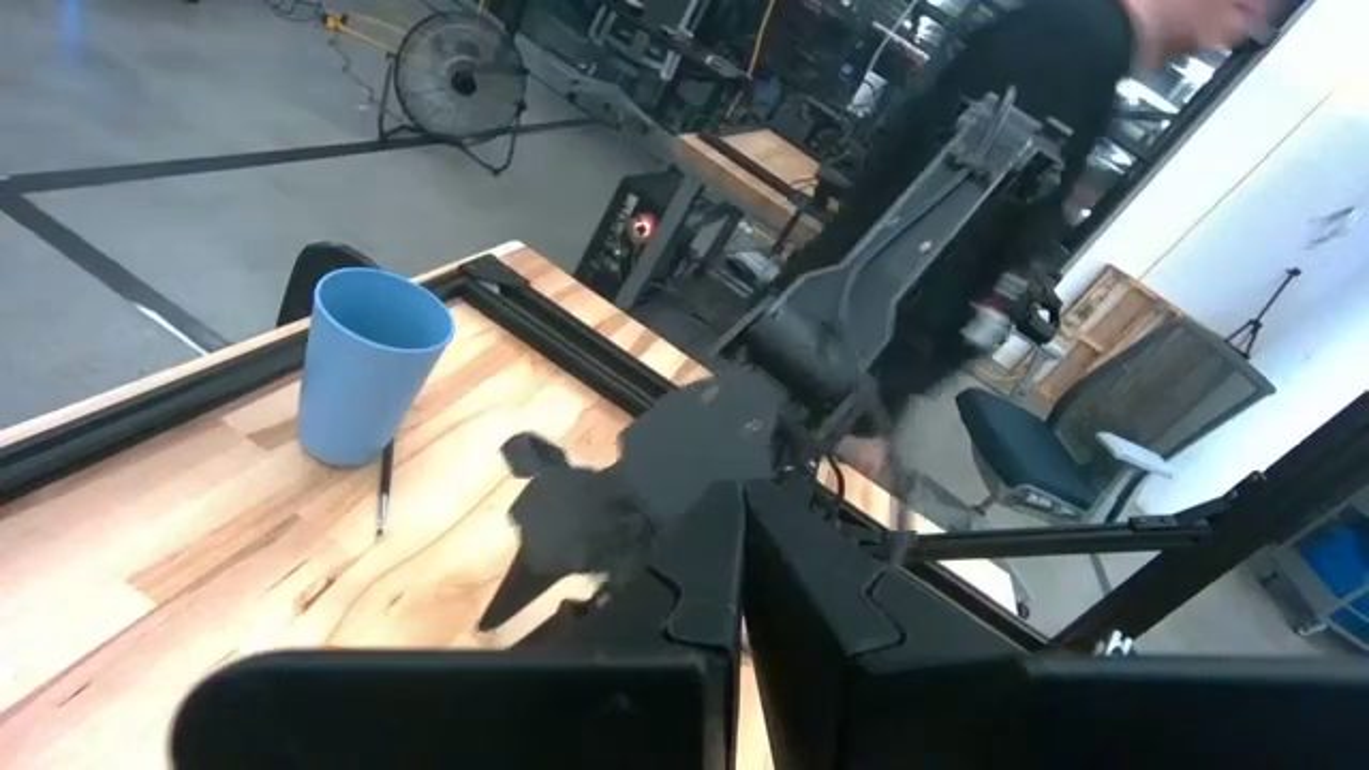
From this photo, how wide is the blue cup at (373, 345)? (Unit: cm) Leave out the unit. 7.2
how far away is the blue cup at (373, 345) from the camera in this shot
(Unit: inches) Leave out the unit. 16.1
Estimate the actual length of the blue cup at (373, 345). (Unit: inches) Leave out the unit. 5.2
